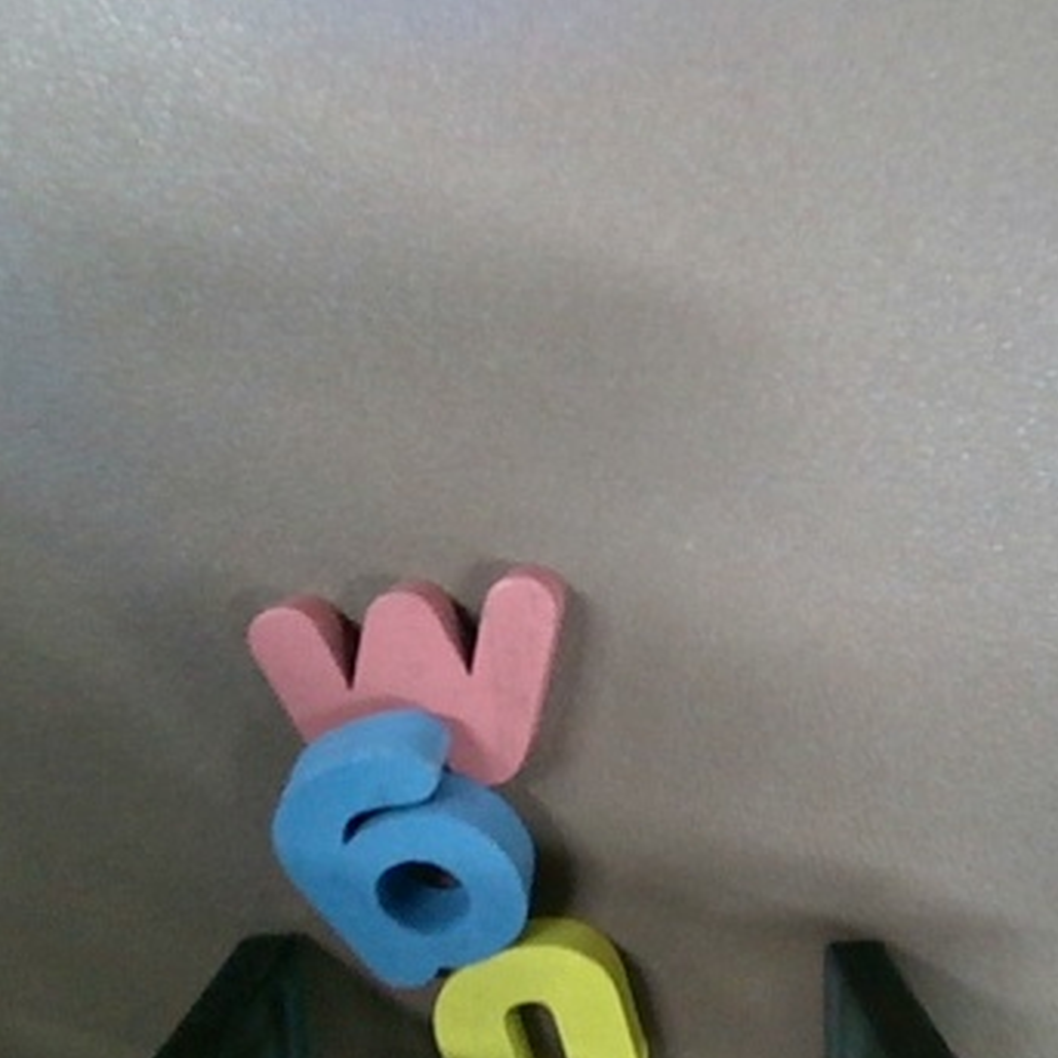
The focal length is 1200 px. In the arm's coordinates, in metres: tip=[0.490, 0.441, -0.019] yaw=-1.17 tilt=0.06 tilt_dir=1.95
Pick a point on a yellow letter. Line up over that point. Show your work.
Yellow letter: at (538, 963)
Where the gripper would land: (566, 973)
Error right in the picture ≈ -0.001 m
Error up in the picture ≈ 0.012 m
Picture right, in the arm's axes = (cos(yaw), sin(yaw)) = (cos(-1.17), sin(-1.17)) = (0.390, -0.921)
Picture up, in the arm's axes = (-sin(yaw), cos(yaw)) = (0.921, 0.390)
Move = error right × picture right + error up × picture up = -0.001 × (0.390, -0.921) + 0.012 × (0.921, 0.390) = (0.011, 0.006) m
Goal = tip + move = (0.490, 0.441) + (0.011, 0.006) = (0.501, 0.447) m
Length of the move = √(0.011² + 0.006²) = 0.013 m
Lined up before the move (within 0.02 m)? 0.013 < 0.02, so yes
